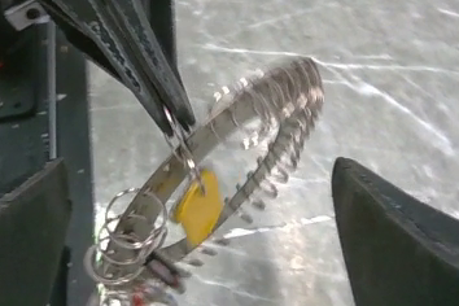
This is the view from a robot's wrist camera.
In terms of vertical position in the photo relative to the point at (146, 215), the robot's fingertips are further up.
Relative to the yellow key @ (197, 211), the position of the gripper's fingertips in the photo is higher.
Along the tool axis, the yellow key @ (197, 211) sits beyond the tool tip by 1 cm.
